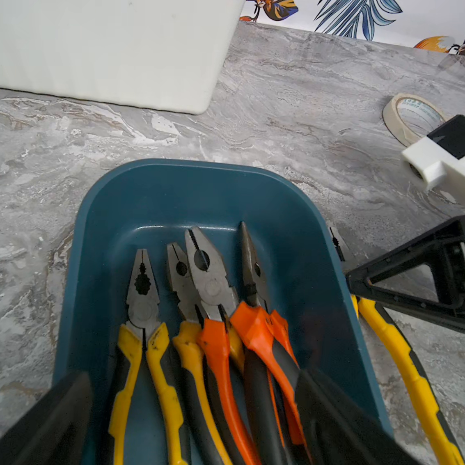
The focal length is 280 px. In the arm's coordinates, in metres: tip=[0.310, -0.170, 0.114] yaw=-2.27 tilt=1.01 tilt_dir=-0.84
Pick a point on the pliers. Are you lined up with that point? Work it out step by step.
Pliers: pixel (143, 335)
Going straight down, the gripper lands at: (163, 393)
Offset right in the image ≈ -0.014 m
Offset up in the image ≈ 0.032 m
Image right, in the arm's axes = (cos(yaw), sin(yaw)) = (cos(-2.27), sin(-2.27)) = (-0.644, -0.765)
Image up, in the arm's axes = (-sin(yaw), cos(yaw)) = (0.765, -0.644)
Move = offset right * image right + offset up * image up = -0.014 * (-0.644, -0.765) + 0.032 * (0.765, -0.644) = (0.033, -0.010) m
New position = tip + move = (0.310, -0.170) + (0.033, -0.010) = (0.343, -0.180) m
Distance to move = sqrt(0.033^2 + (-0.010)^2) = 0.034 m
Lined up (within 0.02 m)? 0.034 >= 0.02, so no
